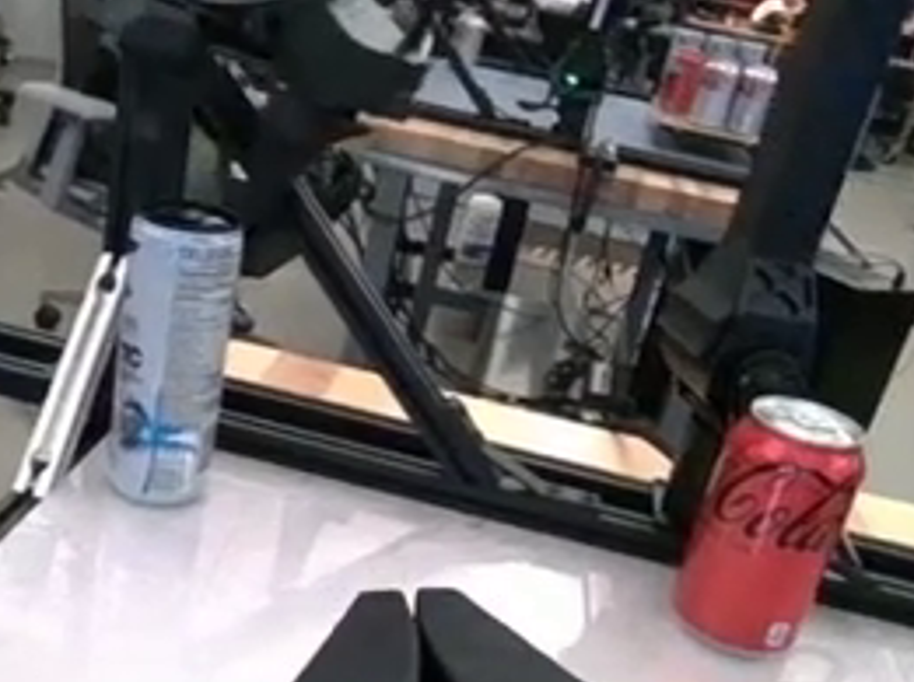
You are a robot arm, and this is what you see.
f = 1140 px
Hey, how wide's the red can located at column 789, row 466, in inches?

2.5in wide.

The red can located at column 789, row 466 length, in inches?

It's about 5.2in long.

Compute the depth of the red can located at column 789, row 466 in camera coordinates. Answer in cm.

The camera is 54.9cm from the red can located at column 789, row 466.

